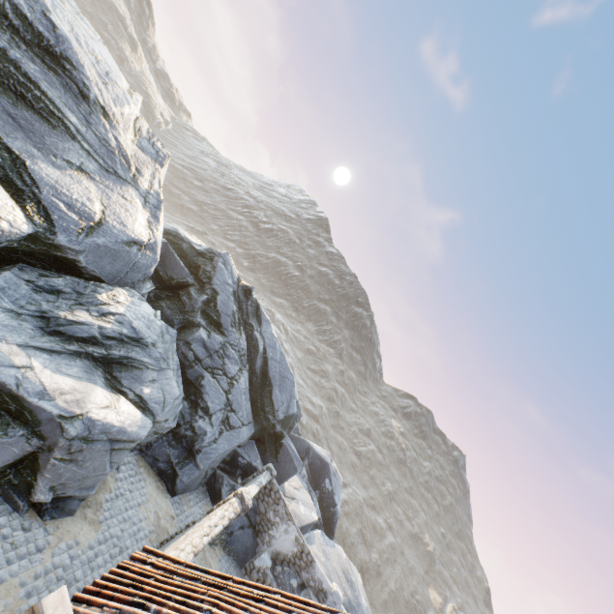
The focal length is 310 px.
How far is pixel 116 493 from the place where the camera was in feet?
33.1

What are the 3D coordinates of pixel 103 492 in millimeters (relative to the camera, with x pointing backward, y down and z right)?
(-9631, 5784, -6340)

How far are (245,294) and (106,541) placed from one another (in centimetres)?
1389

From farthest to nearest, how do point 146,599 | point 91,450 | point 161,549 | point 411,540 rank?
point 411,540 → point 161,549 → point 91,450 → point 146,599

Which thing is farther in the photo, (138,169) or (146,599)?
(138,169)

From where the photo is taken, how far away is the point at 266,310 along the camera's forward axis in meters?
60.4

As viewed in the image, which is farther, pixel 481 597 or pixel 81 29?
pixel 481 597

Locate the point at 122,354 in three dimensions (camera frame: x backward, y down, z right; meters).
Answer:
(-9.90, 1.52, -5.93)

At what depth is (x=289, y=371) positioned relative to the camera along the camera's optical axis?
22004 mm

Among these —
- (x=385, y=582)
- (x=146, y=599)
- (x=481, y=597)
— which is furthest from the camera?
(x=481, y=597)

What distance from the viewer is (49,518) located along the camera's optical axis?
7.59 metres

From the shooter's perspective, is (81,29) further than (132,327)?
Yes

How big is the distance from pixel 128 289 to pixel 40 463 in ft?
21.8

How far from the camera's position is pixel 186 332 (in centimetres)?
1542

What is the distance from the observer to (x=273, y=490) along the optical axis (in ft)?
53.3

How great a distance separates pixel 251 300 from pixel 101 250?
1132cm

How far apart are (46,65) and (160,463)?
1454 cm

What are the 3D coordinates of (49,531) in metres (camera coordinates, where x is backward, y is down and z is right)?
(-7.46, 5.41, -6.22)

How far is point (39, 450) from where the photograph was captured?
701 cm

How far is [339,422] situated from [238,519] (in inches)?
1975

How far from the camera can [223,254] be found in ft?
62.8

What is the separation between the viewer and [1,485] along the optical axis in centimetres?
690

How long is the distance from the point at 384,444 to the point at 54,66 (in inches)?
3254
